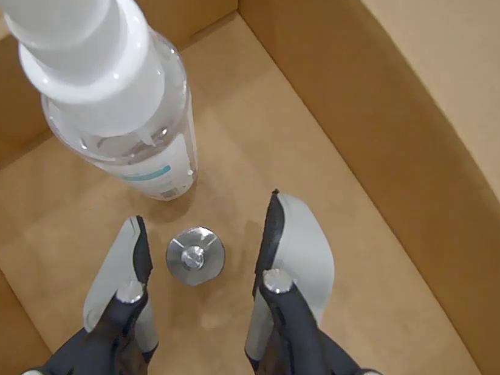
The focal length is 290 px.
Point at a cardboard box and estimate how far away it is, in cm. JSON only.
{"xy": [384, 152], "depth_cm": 14.0}
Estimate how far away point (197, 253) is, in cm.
11.9
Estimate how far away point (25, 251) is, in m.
0.17
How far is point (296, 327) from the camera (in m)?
0.08
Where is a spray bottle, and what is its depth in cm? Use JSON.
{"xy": [128, 132], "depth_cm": 7.2}
